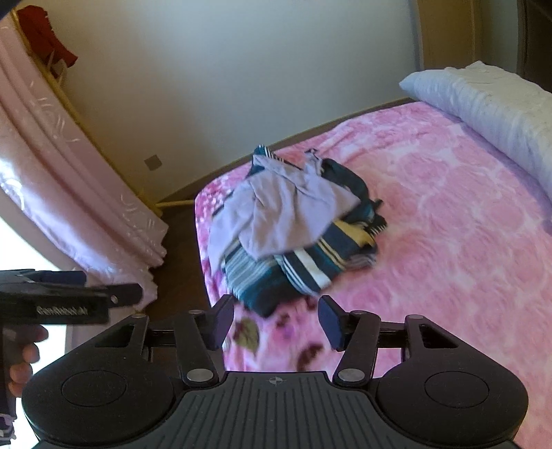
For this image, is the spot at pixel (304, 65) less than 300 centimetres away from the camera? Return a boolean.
true

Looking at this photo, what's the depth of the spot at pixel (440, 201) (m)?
0.473 metres

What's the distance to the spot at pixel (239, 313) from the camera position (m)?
0.431 metres

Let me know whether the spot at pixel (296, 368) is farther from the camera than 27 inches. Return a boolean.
false

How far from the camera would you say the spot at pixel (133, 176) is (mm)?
1519 millimetres

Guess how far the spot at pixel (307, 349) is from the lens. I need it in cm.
37.4 centimetres

